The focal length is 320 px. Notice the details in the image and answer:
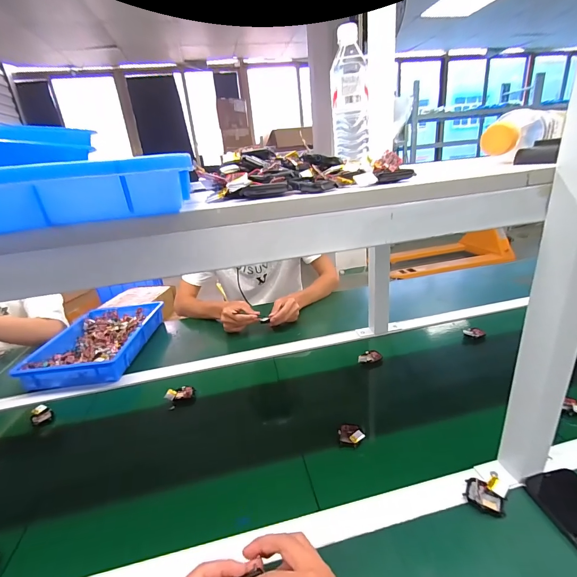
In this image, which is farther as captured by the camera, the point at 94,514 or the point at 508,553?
the point at 94,514

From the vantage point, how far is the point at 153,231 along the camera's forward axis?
0.887 ft

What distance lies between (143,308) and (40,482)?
67.9 centimetres

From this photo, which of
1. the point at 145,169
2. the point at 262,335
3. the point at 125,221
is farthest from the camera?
the point at 262,335

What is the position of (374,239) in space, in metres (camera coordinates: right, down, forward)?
(0.085, -0.049, 0.316)

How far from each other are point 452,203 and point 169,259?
0.914 ft

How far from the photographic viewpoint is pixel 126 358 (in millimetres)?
780

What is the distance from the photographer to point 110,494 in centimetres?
104.4

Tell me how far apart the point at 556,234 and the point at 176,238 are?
388 mm

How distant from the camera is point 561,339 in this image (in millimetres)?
361

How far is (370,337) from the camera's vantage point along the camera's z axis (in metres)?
0.833

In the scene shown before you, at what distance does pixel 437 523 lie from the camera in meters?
0.407

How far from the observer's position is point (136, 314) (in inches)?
39.98

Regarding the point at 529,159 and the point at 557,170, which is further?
the point at 529,159

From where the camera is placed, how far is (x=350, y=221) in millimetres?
303

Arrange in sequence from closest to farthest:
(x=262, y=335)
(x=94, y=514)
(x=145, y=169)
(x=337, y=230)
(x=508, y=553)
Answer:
(x=145, y=169) < (x=337, y=230) < (x=508, y=553) < (x=94, y=514) < (x=262, y=335)

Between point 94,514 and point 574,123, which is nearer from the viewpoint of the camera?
point 574,123

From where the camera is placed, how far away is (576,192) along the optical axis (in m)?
0.313

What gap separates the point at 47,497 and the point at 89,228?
1.266m

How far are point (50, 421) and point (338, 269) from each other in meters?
2.411

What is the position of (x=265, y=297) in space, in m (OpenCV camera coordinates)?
(-0.083, 0.032, 1.171)

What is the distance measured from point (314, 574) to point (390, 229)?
0.336 m

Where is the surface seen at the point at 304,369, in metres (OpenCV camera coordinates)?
(0.040, 0.201, 0.789)
